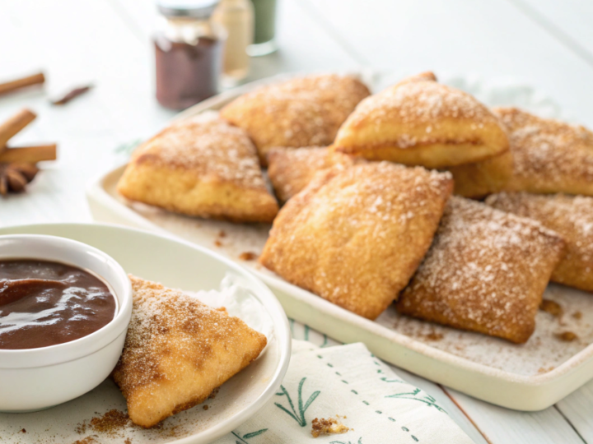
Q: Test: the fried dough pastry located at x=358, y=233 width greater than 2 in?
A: yes
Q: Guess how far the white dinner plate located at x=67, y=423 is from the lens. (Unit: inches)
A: approx. 18.2 in
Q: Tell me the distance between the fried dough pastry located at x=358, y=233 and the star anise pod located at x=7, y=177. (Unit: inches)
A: approx. 9.0 in
